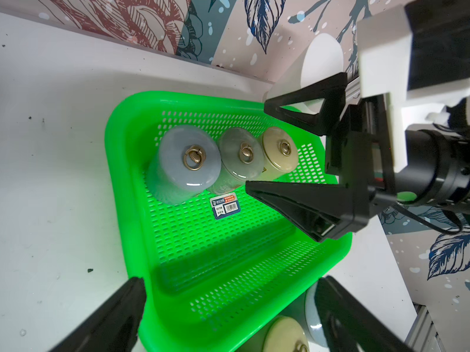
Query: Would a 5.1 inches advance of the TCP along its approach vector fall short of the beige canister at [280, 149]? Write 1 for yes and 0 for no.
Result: 1
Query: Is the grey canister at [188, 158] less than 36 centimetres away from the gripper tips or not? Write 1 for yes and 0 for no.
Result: 1
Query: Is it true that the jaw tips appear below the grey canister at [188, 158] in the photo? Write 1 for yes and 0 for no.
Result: 1.
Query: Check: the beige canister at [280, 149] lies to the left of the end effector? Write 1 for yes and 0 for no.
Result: 0
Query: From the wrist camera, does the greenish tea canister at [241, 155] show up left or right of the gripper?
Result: Right.
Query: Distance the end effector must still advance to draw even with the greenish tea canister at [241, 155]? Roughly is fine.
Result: 0.19 metres.
